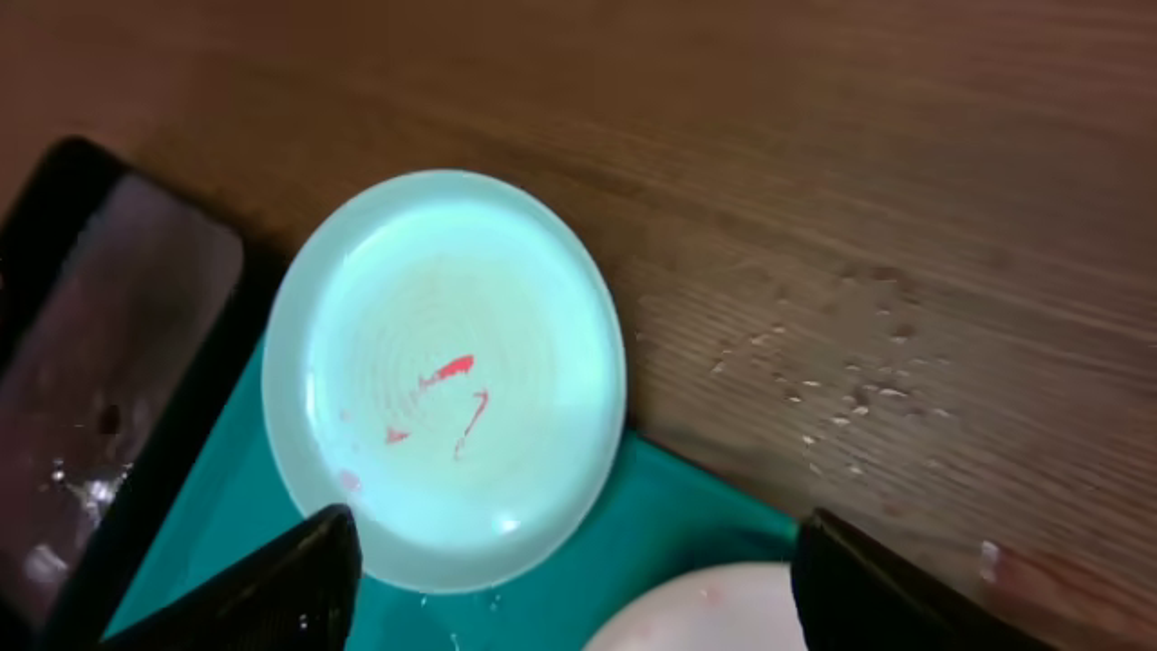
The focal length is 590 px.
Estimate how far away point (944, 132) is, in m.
0.256
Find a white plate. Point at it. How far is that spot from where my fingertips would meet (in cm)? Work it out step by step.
Where the fingertips would meet: pixel (572, 538), depth ≈ 9.5 cm
White plate: pixel (443, 373), depth ≈ 27.8 cm
Ahead = object depth - fingertip depth = 27.8 - 9.5 = 18.3 cm
Right of the fingertips ≈ -6.1 cm
Down from the fingertips ≈ -1.1 cm
Total distance = √(ahead² + right² + down²) = √(18.3² + (-6.1)² + (-1.1)²) = 19.3 cm
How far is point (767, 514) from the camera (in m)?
0.241
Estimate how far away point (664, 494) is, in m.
0.252
